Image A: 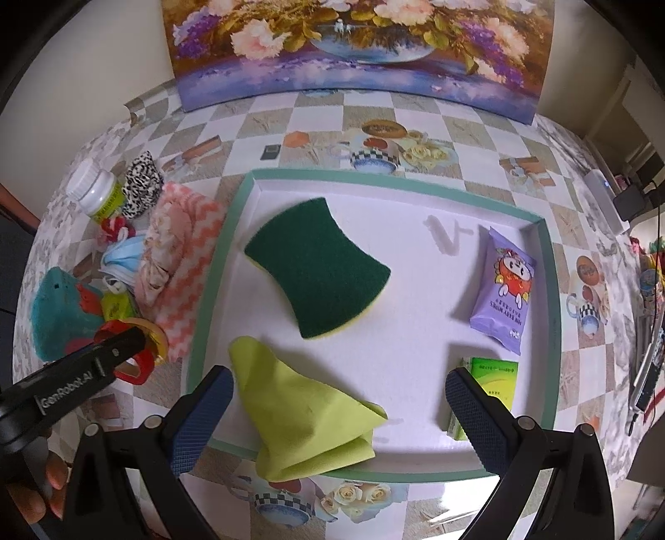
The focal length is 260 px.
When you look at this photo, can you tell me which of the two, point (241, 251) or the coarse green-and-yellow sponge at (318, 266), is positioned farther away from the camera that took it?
point (241, 251)
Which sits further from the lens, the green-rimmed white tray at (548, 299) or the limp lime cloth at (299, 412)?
green-rimmed white tray
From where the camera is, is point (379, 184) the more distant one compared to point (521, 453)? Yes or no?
Yes
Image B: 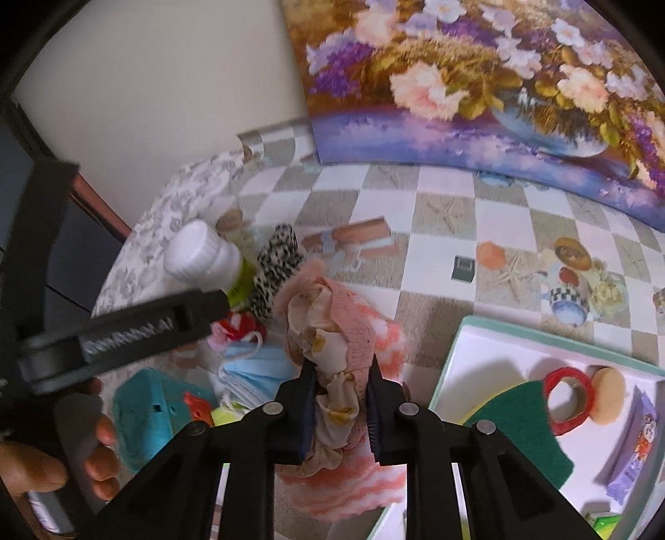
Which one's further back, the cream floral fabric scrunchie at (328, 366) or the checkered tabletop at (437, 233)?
checkered tabletop
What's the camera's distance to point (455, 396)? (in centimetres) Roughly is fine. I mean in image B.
16
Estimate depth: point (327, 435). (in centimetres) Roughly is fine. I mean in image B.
10
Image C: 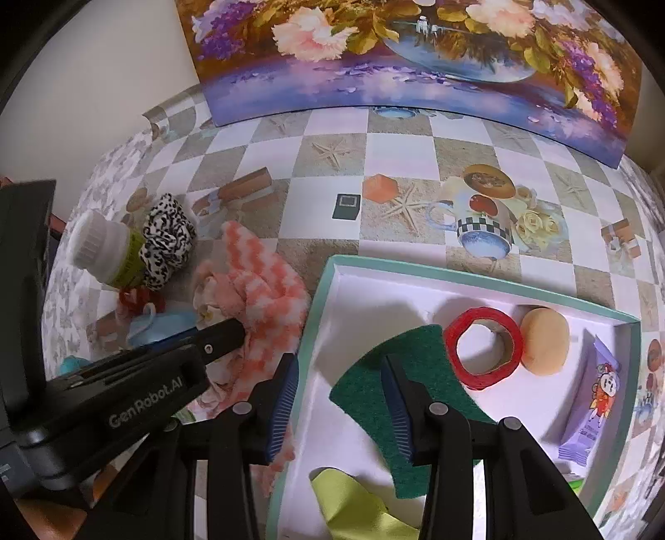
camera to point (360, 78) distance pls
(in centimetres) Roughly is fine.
20
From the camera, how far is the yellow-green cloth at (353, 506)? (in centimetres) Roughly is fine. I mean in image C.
13
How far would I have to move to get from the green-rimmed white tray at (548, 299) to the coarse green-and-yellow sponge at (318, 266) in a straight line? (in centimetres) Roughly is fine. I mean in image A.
21
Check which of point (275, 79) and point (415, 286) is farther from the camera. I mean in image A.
point (275, 79)
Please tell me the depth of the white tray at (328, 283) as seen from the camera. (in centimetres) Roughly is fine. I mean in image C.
16
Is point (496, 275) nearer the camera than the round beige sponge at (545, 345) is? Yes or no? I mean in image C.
No
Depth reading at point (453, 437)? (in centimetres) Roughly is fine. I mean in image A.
15
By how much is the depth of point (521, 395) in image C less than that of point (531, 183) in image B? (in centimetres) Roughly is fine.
9
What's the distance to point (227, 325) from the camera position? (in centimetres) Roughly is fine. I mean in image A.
19
